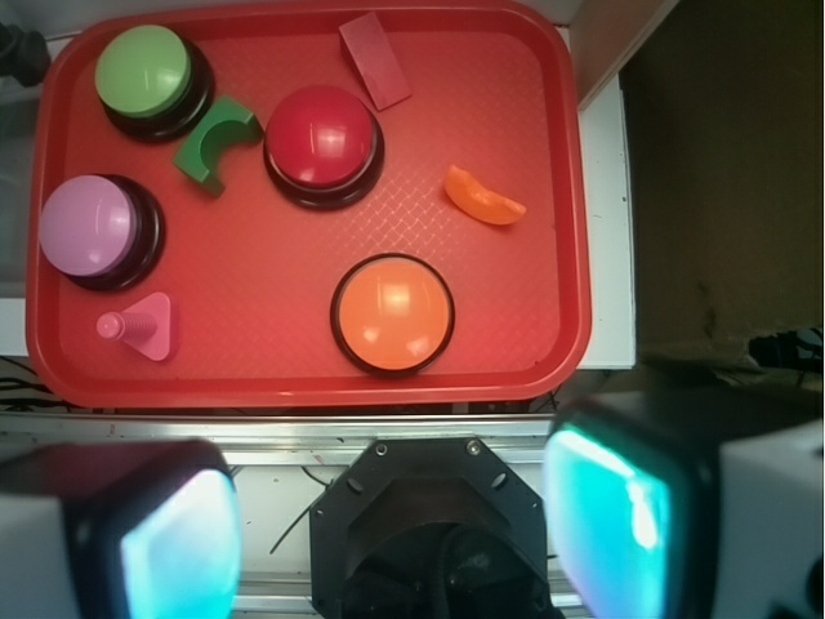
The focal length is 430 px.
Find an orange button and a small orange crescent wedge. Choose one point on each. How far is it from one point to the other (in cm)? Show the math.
Orange button: pixel (393, 312), depth: about 28.0 cm
Small orange crescent wedge: pixel (485, 197), depth: about 30.0 cm
Gap in the image plane: about 10.4 cm
Depth gap = 30.0 - 28.0 = 2.0 cm
Total distance = sqrt(gap in the image plane^2 + depth gap^2) = sqrt(10.4^2 + 2.0^2) = 10.6 cm
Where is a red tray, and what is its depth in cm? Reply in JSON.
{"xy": [516, 323], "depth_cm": 31.7}
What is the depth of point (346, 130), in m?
0.287
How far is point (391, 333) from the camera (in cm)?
28.0
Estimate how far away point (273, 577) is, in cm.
30.9
